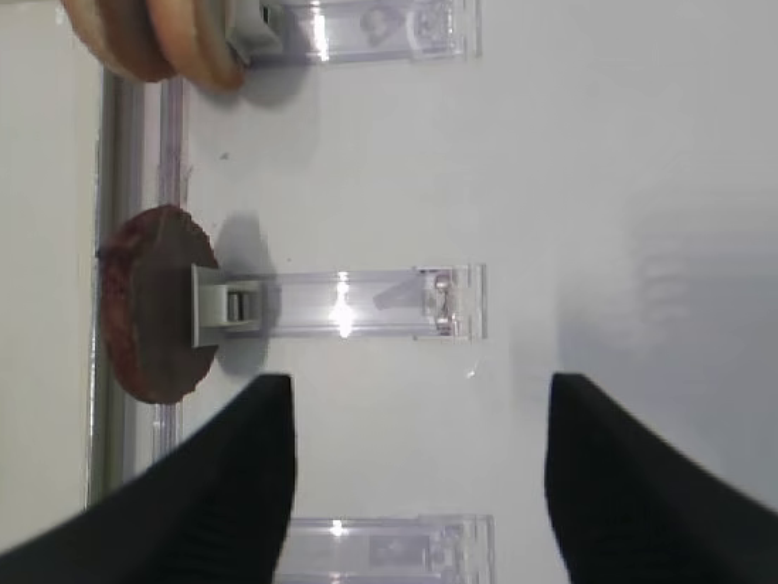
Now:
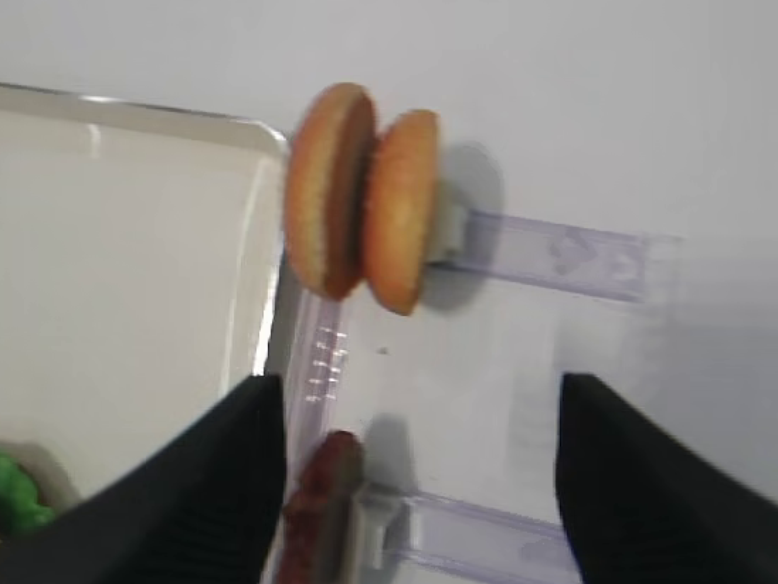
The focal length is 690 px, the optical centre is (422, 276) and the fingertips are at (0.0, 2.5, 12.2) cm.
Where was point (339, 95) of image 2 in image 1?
out of view
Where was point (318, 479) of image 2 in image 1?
[133, 228]
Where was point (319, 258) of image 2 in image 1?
[93, 12]
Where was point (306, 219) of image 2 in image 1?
out of view
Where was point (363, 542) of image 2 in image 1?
[206, 299]
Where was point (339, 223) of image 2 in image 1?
out of view
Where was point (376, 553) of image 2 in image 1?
[227, 312]
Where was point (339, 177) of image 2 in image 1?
out of view
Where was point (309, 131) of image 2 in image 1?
out of view
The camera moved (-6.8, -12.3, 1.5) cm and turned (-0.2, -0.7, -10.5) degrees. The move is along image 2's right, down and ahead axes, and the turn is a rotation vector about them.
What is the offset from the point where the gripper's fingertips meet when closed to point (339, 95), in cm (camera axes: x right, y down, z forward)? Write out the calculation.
Same point in image 1: out of view, so can't triangulate
Estimated depth ≈ 27.9 cm
Right of the camera = (x - centre x) * depth / focal length = (339 - 422) * 27.9 / 690 = -3.4 cm
Down from the camera = (y - centre y) * depth / focal length = (95 - 276) * 27.9 / 690 = -7.3 cm
Offset = (right, down, depth) - fingertips = (-3.4, -7.3, 27.9) - (0.0, 2.5, 12.2) = (-3.4, -9.8, 15.7) cm
Is that point where the fingertips would close? no
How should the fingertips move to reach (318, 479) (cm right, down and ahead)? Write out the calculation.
Same point in image 1: (133, 228)
Lens distortion: small
Corrected for the turn = (133, 228) rotated by (0.2, 0.7, 10.5) degrees = (156, 175)
Disparity in y = 175 - 479 = -304 px
Pixels from centre = 175 - 276 = -101 px
Depth = (focal length * move down - pixels from centre * move ahead) / disparity = (690 * (-12.3) - (-101) * 1.5) / (-304) = (-8487 - (-151.5)) / (-304) = -8335.5 / (-304) = 27.4 cm
Right of the camera = (x - centre x) * depth / focal length = (318 - 422) * 27.4 / 690 = -4.1 cm
Down from the camera = (y - centre y) * depth / focal length = (479 - 276) * 27.4 / 690 = 8.1 cm
Offset = (right, down, depth) - fingertips = (-4.1, 8.1, 27.4) - (0.0, 2.5, 12.2) = (-4.1, 5.6, 15.2) cm
Is that point where the fingertips would close? no
